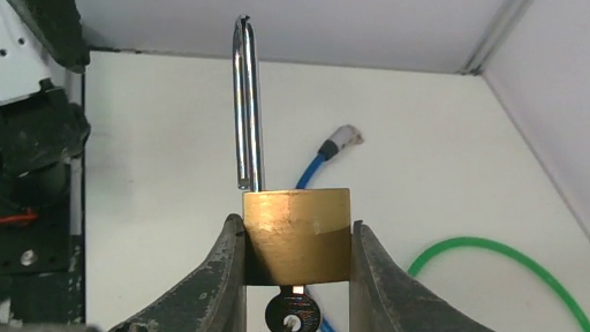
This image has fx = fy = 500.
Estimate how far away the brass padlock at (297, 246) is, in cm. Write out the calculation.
Physical size ≈ 2.5 cm
Opposite edges: (296, 191), (299, 285)
Size in the image = √((299 - 296)² + (285 - 191)²) = 94 px
Distance = focal length · physical size / size in the image = 500 · 2.5 / 94 = 13.3 cm
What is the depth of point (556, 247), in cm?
72.6
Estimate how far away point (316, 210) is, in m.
0.135
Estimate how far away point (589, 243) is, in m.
0.753
